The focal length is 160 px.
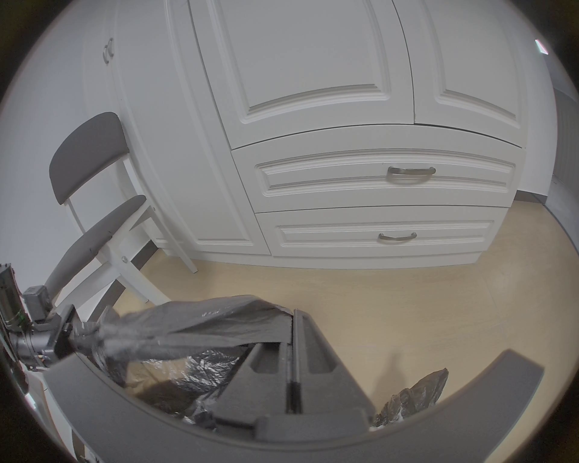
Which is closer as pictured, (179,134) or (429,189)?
(429,189)

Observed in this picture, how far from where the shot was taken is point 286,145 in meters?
0.301

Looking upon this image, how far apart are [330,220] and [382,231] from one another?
146 millimetres

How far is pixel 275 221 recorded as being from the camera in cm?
44.7

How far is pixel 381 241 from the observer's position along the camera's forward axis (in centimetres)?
40.8

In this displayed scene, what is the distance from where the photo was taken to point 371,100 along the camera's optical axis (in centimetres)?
21.1

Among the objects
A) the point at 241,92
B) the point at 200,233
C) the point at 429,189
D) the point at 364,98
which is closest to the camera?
the point at 364,98

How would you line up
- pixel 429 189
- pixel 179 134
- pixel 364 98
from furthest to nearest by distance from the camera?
1. pixel 179 134
2. pixel 429 189
3. pixel 364 98

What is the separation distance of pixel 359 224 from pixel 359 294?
0.227 m

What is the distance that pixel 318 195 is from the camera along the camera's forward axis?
362mm

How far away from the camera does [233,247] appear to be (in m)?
0.578

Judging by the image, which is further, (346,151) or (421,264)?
(421,264)

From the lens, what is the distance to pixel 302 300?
482mm

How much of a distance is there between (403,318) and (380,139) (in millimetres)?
460

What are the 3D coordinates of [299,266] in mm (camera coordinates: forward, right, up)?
(574, 38, -129)

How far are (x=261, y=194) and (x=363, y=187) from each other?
24.7cm

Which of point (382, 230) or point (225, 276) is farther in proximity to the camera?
point (225, 276)

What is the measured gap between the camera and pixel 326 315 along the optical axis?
42.5cm

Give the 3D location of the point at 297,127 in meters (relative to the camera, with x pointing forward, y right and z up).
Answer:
(0.274, 0.016, 0.207)

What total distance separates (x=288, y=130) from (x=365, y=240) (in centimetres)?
34.7

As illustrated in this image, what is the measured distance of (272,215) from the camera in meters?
0.433

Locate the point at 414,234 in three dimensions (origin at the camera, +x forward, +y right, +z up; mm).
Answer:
(355, 340, -7)

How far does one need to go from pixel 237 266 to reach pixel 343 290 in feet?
1.457
